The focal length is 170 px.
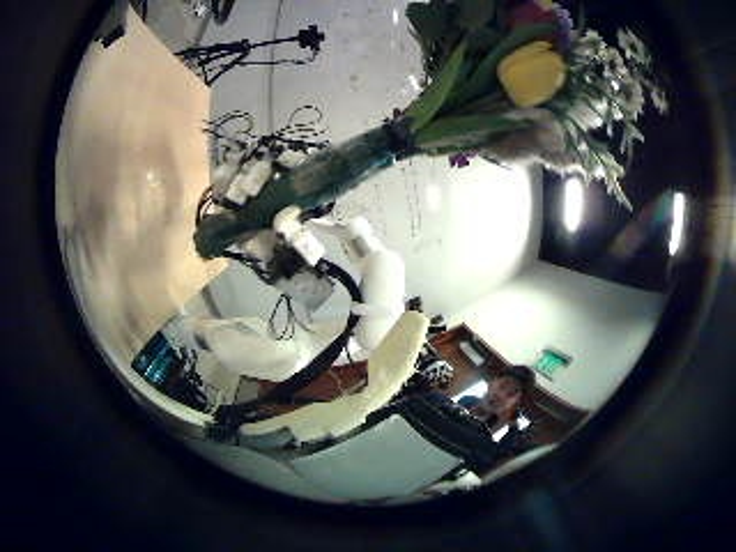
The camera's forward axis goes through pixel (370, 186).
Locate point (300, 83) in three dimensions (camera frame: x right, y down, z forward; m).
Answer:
(-0.468, -0.680, 1.000)

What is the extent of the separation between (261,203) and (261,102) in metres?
1.197

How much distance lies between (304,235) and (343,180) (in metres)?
0.061

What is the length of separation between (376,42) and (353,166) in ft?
4.640

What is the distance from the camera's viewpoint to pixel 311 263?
0.150 m

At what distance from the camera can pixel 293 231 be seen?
0.134 m

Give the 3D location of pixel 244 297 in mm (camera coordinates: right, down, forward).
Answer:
(-958, 849, 983)

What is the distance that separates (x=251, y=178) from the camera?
0.426 feet

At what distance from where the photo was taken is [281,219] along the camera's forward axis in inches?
4.77

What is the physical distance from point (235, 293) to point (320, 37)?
1739 millimetres

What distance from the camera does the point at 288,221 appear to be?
126 mm

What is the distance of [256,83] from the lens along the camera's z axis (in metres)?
0.937

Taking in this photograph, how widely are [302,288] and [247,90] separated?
4.377 ft

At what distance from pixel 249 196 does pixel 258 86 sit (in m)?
1.253

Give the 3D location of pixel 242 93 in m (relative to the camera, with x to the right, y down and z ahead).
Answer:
(-0.880, -0.642, 0.926)

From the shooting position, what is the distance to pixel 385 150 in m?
0.125

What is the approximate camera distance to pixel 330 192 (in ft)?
0.426

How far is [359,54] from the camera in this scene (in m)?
1.051
